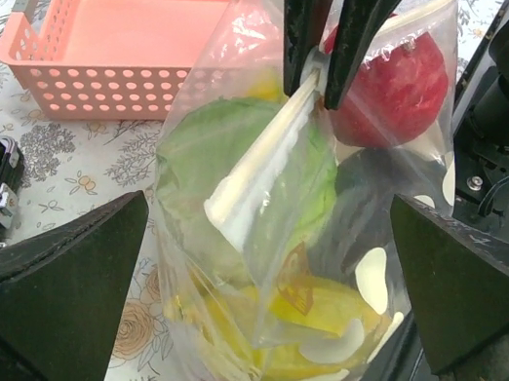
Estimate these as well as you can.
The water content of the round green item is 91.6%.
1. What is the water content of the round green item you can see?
Its water content is 91.6%.
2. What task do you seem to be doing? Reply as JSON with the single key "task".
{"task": "holding up a clear plastic bag of produce by its top"}
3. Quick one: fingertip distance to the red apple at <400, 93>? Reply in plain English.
About 7.6cm straight-line.
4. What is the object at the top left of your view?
A pink plastic basket
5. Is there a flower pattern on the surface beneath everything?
Yes, it has flowers
